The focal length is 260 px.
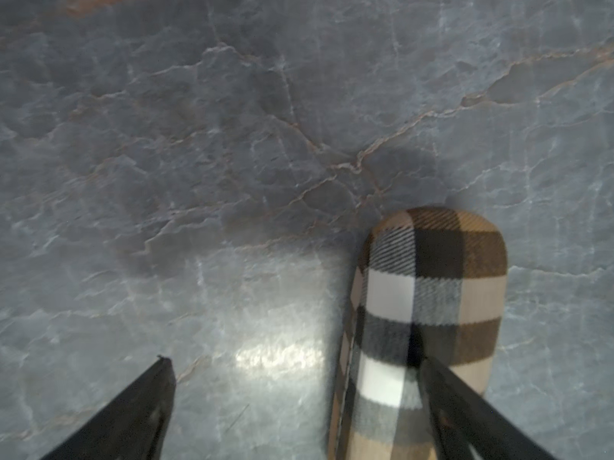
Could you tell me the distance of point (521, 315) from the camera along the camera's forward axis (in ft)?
0.487

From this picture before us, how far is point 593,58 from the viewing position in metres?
0.127

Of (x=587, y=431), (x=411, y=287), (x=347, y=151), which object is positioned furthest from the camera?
(x=587, y=431)

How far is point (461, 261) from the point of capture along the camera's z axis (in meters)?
0.099

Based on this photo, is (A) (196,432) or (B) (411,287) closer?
(B) (411,287)

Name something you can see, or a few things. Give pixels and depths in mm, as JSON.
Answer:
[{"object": "plaid case", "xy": [434, 303], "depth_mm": 99}]

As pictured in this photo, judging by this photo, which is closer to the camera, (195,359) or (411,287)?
(411,287)

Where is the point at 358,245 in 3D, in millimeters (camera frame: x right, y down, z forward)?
(25, 7, 130)

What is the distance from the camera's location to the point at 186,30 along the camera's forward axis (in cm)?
10.3

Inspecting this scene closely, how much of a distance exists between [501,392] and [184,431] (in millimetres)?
180

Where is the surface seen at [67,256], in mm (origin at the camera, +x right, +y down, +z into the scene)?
(-112, 11, 114)

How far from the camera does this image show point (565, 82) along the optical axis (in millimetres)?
127

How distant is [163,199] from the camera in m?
0.114

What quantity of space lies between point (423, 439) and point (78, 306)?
163 millimetres

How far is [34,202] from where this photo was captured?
108 mm

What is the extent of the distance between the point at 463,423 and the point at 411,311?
0.032 m

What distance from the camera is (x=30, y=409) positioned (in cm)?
12.5

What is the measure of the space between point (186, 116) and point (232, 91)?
0.022 metres
